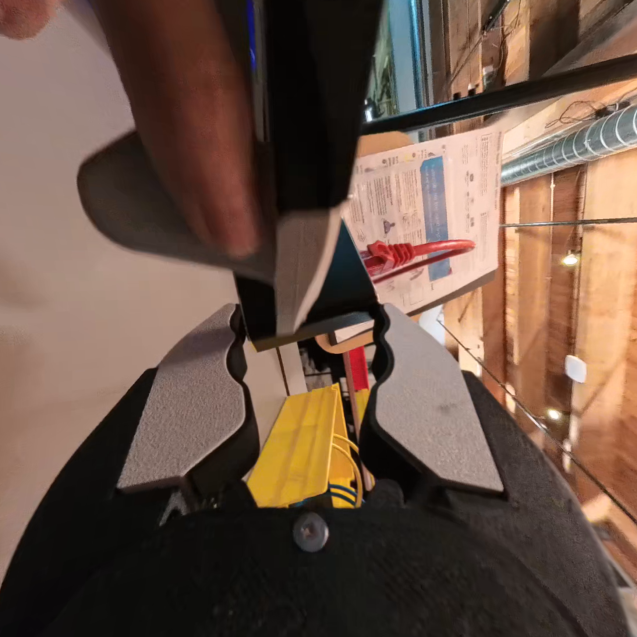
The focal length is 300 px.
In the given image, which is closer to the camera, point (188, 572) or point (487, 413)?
point (188, 572)

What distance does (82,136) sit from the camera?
7.65 inches

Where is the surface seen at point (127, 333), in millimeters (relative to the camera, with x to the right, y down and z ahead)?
(-136, 11, 205)

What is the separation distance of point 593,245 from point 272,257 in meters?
3.837

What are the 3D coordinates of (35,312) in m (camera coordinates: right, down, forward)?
(-0.145, -0.003, 0.147)

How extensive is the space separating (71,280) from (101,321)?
0.029m

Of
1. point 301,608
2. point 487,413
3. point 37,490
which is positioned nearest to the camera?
point 301,608

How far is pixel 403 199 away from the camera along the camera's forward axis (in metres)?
0.513

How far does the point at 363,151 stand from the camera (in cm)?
46.4

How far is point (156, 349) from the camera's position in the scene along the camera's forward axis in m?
0.232

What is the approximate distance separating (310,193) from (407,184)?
50.9 centimetres

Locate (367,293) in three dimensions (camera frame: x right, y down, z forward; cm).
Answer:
(2.0, -1.0, 12.5)

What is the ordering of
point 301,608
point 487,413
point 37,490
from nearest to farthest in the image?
point 301,608
point 487,413
point 37,490

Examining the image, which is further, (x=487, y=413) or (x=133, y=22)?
(x=487, y=413)

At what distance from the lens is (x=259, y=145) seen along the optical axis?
61 mm

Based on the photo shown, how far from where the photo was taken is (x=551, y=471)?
0.064 metres

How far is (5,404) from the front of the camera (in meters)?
0.128

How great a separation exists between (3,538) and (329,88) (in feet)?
0.657

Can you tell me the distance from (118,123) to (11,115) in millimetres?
92

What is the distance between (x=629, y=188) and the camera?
2.707m

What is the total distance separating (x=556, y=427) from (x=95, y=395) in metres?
5.616

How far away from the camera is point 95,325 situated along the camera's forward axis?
0.181m

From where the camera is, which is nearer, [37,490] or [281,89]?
[281,89]
